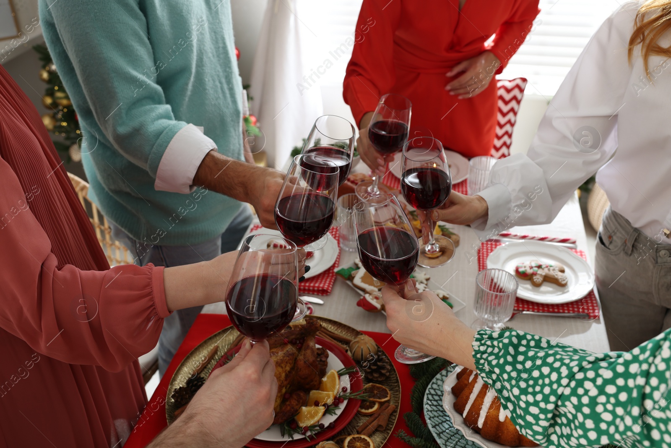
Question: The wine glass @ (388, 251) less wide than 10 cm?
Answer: yes

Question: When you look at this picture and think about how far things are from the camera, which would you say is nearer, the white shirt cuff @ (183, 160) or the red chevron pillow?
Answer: white shirt cuff

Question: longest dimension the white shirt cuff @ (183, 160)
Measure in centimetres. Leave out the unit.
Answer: 11.7

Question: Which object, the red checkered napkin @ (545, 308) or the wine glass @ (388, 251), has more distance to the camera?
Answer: red checkered napkin

